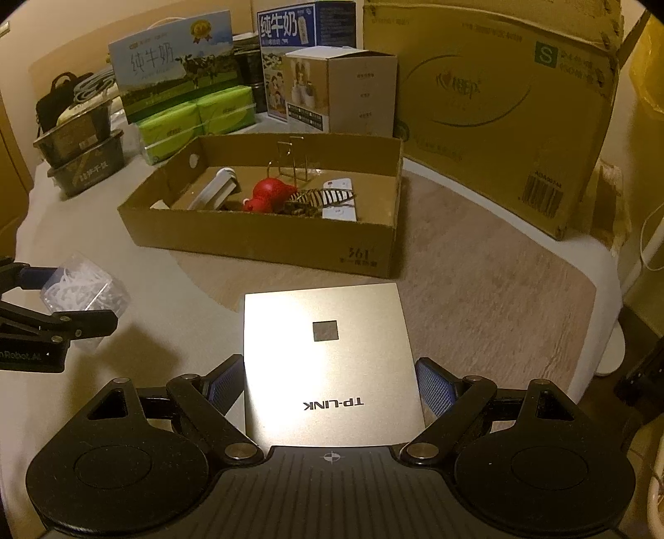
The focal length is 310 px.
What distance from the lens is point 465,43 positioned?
0.28 meters

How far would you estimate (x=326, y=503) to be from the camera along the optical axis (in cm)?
4.3

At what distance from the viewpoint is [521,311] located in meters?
0.27

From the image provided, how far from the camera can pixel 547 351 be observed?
236 mm

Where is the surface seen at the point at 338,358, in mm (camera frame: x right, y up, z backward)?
(3, -31, -132)

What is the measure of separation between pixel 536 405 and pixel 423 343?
192 millimetres

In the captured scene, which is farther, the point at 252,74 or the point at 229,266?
the point at 252,74

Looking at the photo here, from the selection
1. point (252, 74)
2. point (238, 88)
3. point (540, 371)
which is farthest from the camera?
point (252, 74)

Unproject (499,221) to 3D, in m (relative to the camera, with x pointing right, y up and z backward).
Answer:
(0.224, 0.088, -0.367)

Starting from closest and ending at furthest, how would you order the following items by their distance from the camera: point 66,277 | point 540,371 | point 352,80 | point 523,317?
1. point 66,277
2. point 540,371
3. point 523,317
4. point 352,80

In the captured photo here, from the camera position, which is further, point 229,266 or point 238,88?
point 238,88

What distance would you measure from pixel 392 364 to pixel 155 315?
0.26 meters

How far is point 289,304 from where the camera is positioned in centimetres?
14.6

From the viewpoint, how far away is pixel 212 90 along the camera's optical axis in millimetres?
549

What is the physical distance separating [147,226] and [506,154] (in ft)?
1.52

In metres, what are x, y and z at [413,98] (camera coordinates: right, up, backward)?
(0.125, 0.290, -0.401)

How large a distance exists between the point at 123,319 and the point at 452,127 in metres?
0.49

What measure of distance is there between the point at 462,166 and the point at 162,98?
59.5 cm

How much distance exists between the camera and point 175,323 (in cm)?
27.4

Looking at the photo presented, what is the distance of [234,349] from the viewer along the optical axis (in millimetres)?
255

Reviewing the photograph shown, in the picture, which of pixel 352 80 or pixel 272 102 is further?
pixel 272 102

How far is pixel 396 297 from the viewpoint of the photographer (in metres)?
0.15

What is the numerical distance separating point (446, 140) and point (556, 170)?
17.2 cm
